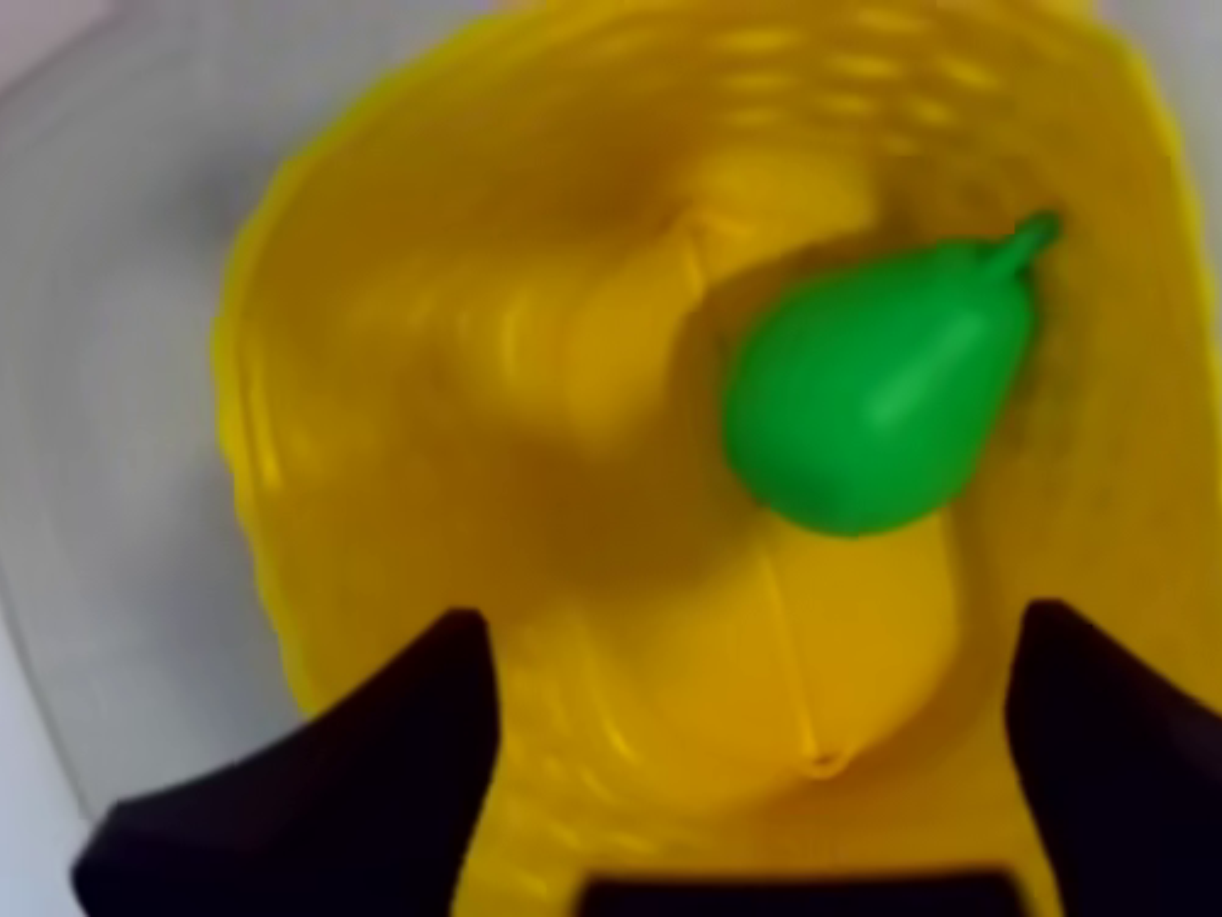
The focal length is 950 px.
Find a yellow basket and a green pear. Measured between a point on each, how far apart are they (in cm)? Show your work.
Yellow basket: pixel (1142, 367), depth ≈ 17.5 cm
Green pear: pixel (879, 391), depth ≈ 19.1 cm
Offset across the image ≈ 5.2 cm
Depth offset = 19.1 - 17.5 = 1.6 cm
Total distance = √(offset across the image² + depth offset²) = √(5.2² + 1.6²) = 5.4 cm
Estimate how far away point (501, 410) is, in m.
0.248
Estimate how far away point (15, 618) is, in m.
0.309
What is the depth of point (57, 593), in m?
0.304
